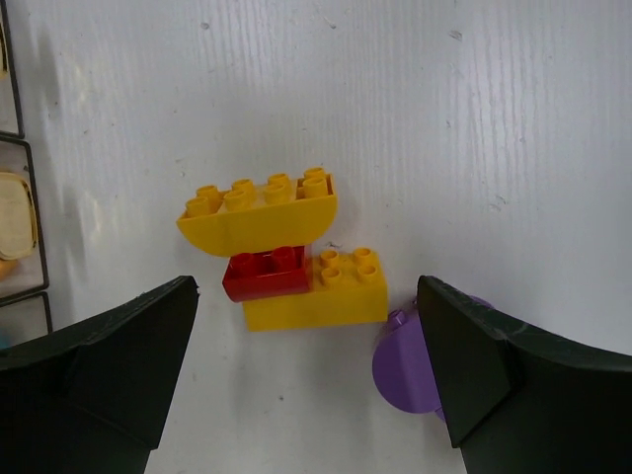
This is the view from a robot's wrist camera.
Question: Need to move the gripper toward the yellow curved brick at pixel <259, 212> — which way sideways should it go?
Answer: left

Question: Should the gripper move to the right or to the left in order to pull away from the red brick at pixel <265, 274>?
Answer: right

